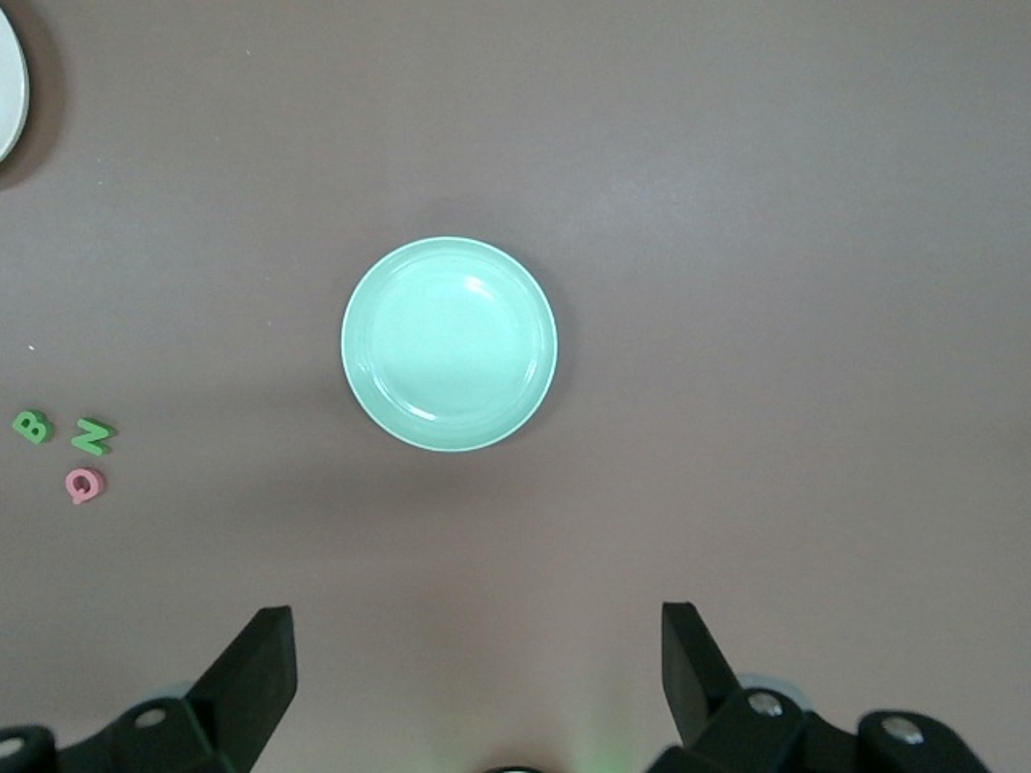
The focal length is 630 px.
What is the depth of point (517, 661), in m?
0.65
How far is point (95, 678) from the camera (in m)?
0.67
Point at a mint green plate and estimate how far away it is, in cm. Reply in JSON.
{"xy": [448, 342], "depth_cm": 59.4}
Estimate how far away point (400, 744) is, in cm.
67.5
